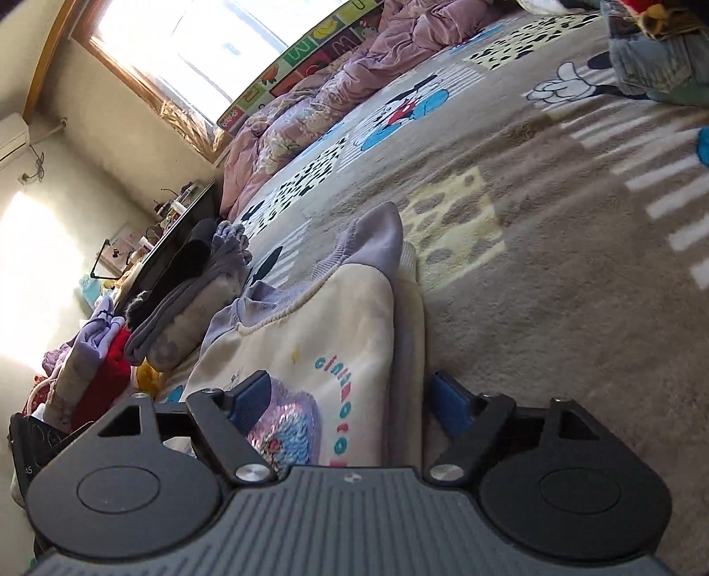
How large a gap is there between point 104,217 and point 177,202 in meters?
0.74

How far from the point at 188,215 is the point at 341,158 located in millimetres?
1447

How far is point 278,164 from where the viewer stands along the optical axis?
1270mm

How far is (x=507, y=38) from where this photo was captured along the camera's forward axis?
0.48m

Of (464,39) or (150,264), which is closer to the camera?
(464,39)

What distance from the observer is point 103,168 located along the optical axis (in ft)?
5.94

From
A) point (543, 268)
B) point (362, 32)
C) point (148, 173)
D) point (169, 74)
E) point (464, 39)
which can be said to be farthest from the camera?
point (148, 173)

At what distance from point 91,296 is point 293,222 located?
1704mm

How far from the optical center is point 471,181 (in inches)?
9.29

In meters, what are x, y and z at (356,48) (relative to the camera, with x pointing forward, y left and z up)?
(1.194, -0.030, 1.149)

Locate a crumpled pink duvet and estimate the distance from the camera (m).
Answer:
[355, 75], 1.041 m

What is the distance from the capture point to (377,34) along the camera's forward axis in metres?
1.12

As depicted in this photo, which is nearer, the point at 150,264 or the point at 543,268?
the point at 543,268

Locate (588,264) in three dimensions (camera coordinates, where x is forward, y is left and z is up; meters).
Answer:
(0.123, -0.110, 0.016)

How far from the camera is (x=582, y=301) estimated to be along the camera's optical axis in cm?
11.6

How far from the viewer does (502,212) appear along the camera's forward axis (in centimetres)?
18.9

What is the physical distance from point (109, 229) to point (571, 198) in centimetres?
247.8

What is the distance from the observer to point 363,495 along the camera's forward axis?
2.03 inches
